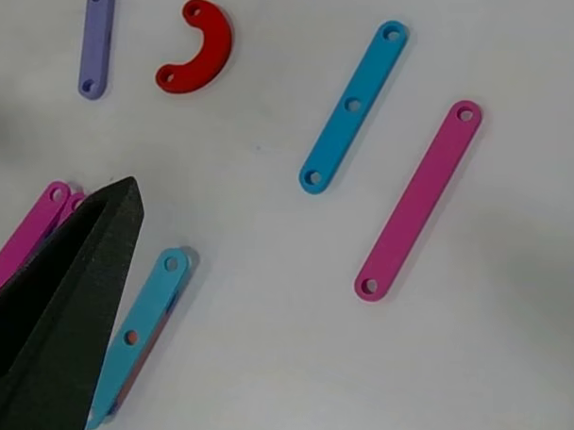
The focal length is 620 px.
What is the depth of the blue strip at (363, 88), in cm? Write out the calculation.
Real size ≈ 12.0 cm
Edge pixels: (307, 192), (399, 22)
Size in pixels = √((399 − 307)² + (192 − 22)²) = 193 px
Distance = focal length × real size ÷ size in pixels = 620 × 12.0 ÷ 193 = 38.5 cm
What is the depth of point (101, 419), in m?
0.363
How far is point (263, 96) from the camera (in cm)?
40.0
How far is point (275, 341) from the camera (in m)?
0.357
